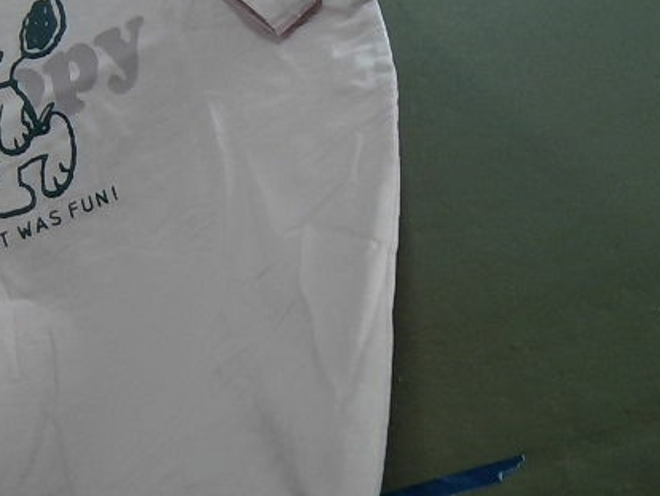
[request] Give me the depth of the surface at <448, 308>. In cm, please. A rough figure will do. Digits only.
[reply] 42
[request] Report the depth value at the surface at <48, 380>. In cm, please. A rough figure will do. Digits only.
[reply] 43
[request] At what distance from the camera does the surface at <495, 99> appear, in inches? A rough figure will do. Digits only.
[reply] 17
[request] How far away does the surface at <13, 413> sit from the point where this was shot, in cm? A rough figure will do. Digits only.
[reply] 42
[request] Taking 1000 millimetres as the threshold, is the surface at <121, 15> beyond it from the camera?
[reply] No.
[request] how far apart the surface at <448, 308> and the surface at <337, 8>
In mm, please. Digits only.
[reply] 195
